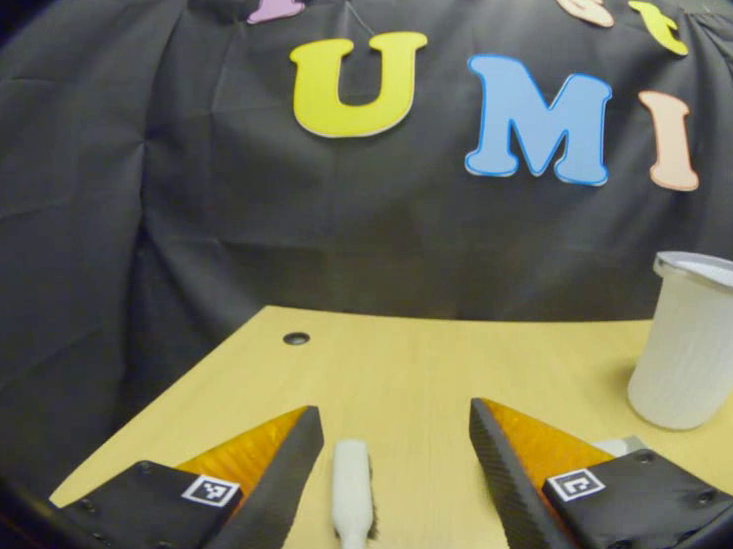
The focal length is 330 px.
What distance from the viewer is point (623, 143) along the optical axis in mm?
575

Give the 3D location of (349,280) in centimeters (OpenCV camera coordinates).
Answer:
(-4.0, 1.7, 75.9)

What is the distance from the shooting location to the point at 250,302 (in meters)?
0.796

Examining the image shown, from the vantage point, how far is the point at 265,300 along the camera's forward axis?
790 mm

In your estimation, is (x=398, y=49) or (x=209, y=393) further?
(x=398, y=49)

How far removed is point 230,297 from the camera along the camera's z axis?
797 millimetres

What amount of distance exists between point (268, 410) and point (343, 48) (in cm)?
87.6

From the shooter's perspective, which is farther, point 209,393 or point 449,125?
point 449,125

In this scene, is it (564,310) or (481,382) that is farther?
(564,310)

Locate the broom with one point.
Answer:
[350,501]

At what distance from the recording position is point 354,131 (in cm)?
65.6

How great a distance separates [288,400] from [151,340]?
29.48 inches

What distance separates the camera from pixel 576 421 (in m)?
0.314

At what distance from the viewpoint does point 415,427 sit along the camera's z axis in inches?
13.66

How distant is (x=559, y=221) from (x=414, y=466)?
0.691 meters

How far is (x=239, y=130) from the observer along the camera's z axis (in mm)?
696

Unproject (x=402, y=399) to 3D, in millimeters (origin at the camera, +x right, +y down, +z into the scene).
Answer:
(46, 197, 405)

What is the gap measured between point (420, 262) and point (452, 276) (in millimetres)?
87
